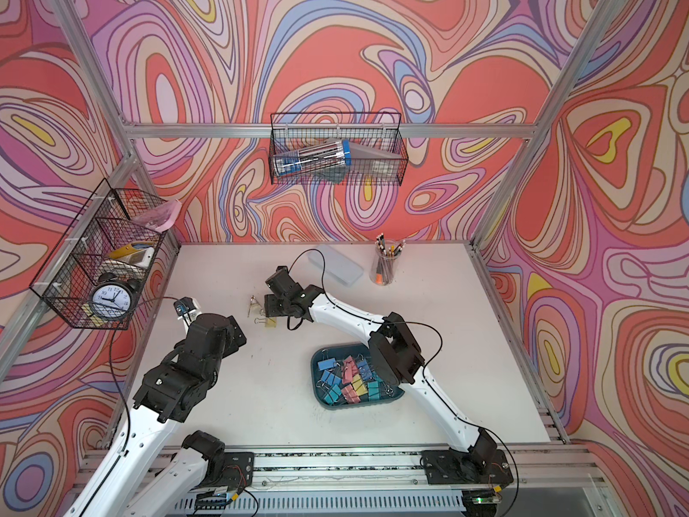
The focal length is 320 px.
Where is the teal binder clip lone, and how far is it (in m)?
(333, 395), 0.841 m
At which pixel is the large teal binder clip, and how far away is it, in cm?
(372, 388), 85.7 cm
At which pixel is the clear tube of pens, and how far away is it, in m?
(338, 152), 0.798 m
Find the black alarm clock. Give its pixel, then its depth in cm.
(111, 298), 68.7 cm
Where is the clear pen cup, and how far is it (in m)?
(385, 260), 1.015 m
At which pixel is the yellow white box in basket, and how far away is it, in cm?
(140, 253), 75.9 cm
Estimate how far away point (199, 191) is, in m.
1.083
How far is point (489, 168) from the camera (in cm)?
103.3
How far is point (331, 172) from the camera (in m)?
0.824
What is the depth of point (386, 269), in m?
1.049
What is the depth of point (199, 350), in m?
0.509
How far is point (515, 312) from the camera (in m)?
1.045
